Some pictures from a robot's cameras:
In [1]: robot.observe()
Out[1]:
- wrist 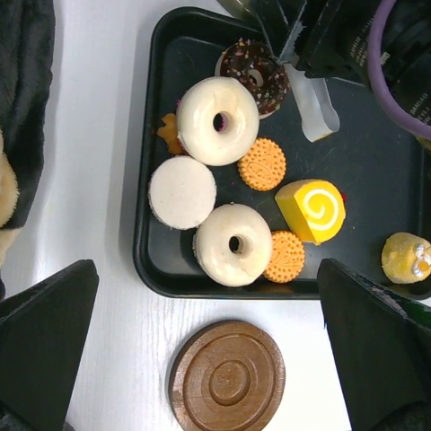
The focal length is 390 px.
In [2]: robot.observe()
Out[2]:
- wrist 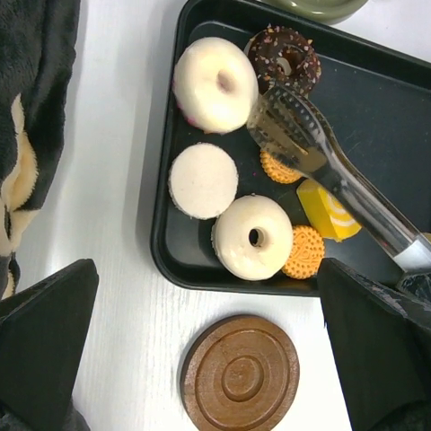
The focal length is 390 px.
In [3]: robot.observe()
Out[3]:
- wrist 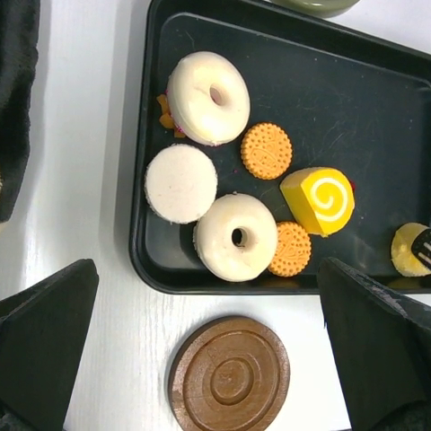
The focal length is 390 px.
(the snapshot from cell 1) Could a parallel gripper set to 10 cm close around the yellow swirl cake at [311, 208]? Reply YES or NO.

YES.

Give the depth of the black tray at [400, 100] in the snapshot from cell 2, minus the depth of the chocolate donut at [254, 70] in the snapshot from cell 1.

5.9 cm.

